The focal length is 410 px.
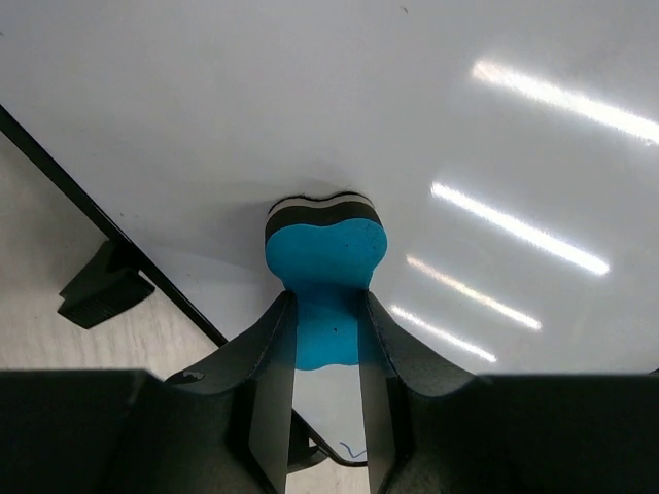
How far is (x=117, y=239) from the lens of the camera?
5.76 inches

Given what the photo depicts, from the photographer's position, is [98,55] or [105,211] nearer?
[98,55]

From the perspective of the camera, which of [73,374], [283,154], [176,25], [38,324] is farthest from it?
[38,324]

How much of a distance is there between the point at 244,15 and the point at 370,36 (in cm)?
3.4

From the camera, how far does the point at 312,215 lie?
0.125 m

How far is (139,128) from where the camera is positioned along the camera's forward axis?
0.121 meters

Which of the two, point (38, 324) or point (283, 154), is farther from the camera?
point (38, 324)

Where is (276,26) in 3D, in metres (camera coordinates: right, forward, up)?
(-0.015, 0.105, 0.060)

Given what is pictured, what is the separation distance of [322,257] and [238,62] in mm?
61

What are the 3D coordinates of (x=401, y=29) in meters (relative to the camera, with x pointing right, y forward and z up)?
(0.019, 0.108, 0.061)

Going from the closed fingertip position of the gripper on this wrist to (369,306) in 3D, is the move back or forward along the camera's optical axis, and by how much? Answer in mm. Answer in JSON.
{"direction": "back", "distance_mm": 24}

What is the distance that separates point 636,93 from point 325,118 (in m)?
0.095

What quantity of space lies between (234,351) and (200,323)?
9.1 centimetres

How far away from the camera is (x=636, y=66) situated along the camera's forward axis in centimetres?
11.6

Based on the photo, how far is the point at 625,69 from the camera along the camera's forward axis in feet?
0.380

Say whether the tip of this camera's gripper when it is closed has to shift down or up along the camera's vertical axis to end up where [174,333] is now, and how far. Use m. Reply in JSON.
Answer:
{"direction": "down", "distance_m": 0.020}

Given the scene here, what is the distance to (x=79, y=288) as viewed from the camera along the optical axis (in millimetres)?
140

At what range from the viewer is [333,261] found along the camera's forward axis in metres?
0.129

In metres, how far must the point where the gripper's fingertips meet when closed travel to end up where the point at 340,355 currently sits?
0.024

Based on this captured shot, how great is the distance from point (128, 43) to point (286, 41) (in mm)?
43

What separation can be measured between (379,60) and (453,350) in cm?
13.6

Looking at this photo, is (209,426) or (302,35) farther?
(302,35)

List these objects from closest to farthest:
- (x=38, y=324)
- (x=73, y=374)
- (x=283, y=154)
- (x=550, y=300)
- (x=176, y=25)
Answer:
(x=73, y=374)
(x=176, y=25)
(x=283, y=154)
(x=38, y=324)
(x=550, y=300)

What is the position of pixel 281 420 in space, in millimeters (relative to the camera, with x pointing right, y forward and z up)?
(-12, 96, -40)

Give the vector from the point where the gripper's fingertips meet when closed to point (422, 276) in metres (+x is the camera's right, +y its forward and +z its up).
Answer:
(0.038, 0.013, 0.008)

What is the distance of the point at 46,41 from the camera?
0.348 ft

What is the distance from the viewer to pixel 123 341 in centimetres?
17.1
